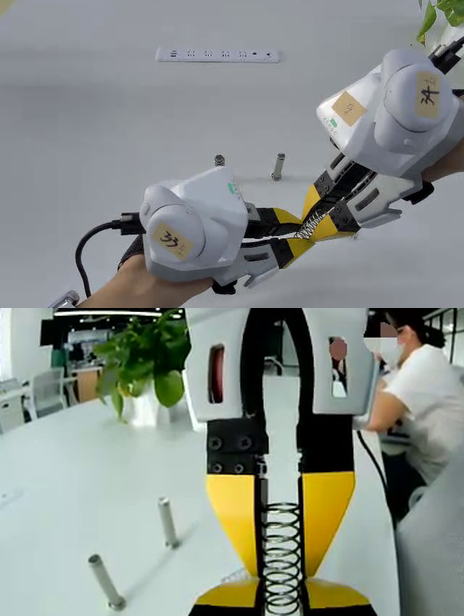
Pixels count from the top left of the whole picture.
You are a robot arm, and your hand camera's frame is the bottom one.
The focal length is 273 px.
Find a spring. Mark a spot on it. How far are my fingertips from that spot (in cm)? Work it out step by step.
Where the fingertips would meet: at (282, 588), depth ≈ 11.6 cm
Spring: at (283, 548), depth ≈ 11.3 cm
Forward = object depth − fingertip depth = 11.3 − 11.6 = -0.3 cm
Right of the fingertips ≈ 0.0 cm
Down from the fingertips ≈ -2.1 cm
Distance = √(forward² + right² + down²) = √((-0.3)² + 0.0² + (-2.1)²) = 2.1 cm
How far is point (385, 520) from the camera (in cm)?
33.1
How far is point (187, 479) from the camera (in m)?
0.410
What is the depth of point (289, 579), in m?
0.109
